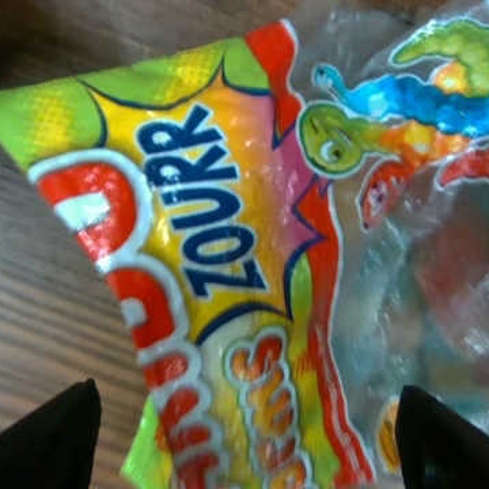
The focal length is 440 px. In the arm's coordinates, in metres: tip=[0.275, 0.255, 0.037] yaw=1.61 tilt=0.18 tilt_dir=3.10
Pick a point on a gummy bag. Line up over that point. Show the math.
Gummy bag: at (330, 184)
Going straight down, the gripper lands at: (246, 404)
Offset right in the picture ~ 0.019 m
Offset up in the picture ~ 0.046 m
Picture right, in the arm's axes = (cos(yaw), sin(yaw)) = (cos(1.61), sin(1.61)) = (-0.039, 0.999)
Picture up, in the arm's axes = (-sin(yaw), cos(yaw)) = (-0.999, -0.039)
Move = offset right * picture right + offset up * picture up = 0.019 * (-0.039, 0.999) + 0.046 * (-0.999, -0.039) = (-0.047, 0.017) m
Goal = tip + move = (0.275, 0.255) + (-0.047, 0.017) = (0.228, 0.272) m
Distance to move = sqrt((-0.047)**2 + 0.017**2) = 0.050 m
Lined up before moving (within 0.02 m)? 0.050 >= 0.02, so no
